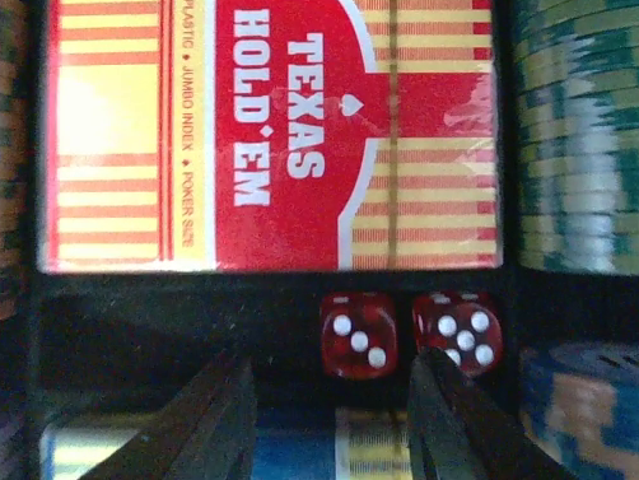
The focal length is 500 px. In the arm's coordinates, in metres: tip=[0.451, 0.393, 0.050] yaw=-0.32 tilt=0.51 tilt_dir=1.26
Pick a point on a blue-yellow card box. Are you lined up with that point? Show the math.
Blue-yellow card box: pixel (325, 452)
Going straight down, the gripper lands at: (331, 360)
Error right in the image ≈ -0.002 m
Error up in the image ≈ -0.017 m
Image right, in the arm's axes = (cos(yaw), sin(yaw)) = (cos(-0.32), sin(-0.32)) = (0.949, -0.315)
Image up, in the arm's axes = (-sin(yaw), cos(yaw)) = (0.315, 0.949)
Move = error right × image right + error up × image up = -0.002 × (0.949, -0.315) + (-0.017) × (0.315, 0.949) = (-0.007, -0.016) m
Goal = tip + move = (0.451, 0.393) + (-0.007, -0.016) = (0.444, 0.377) m
Length of the move = √((-0.007)² + (-0.016)²) = 0.017 m
Lined up (within 0.02 m)? 0.017 < 0.02, so yes
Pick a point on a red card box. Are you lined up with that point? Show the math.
Red card box: pixel (266, 108)
Going straight down, the gripper lands at: (331, 360)
Error right in the image ≈ -0.014 m
Error up in the image ≈ 0.050 m
Image right, in the arm's axes = (cos(yaw), sin(yaw)) = (cos(-0.32), sin(-0.32)) = (0.949, -0.315)
Image up, in the arm's axes = (-sin(yaw), cos(yaw)) = (0.315, 0.949)
Move = error right × image right + error up × image up = -0.014 × (0.949, -0.315) + 0.050 × (0.315, 0.949) = (0.002, 0.052) m
Goal = tip + move = (0.451, 0.393) + (0.002, 0.052) = (0.453, 0.445) m
Length of the move = √(0.002² + 0.052²) = 0.052 m
Lined up (within 0.02 m)? 0.052 ≥ 0.02, so no
